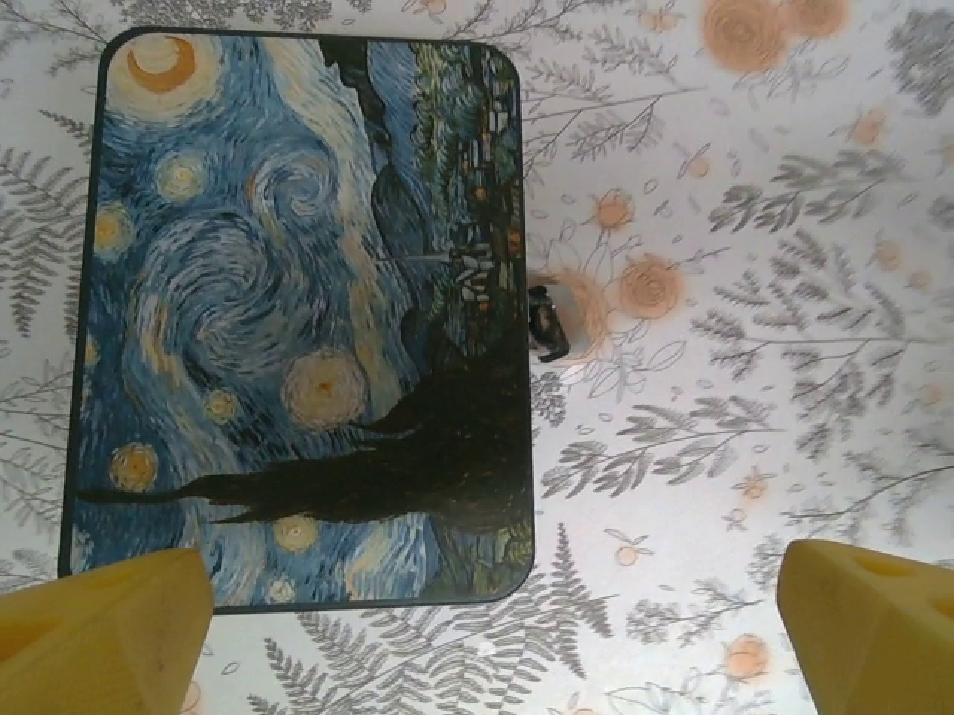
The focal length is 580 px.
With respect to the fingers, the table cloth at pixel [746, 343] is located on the right.
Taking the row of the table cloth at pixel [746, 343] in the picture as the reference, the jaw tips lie below it.
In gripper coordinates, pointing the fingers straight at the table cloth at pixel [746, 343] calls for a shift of 12 cm to the right and 4 cm down.
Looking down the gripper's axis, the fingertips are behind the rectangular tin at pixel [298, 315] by 9 cm.
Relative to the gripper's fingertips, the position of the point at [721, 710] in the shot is lower.
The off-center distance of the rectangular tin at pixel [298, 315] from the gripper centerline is 6 cm to the left.
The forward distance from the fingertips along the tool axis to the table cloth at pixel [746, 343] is 17 cm.
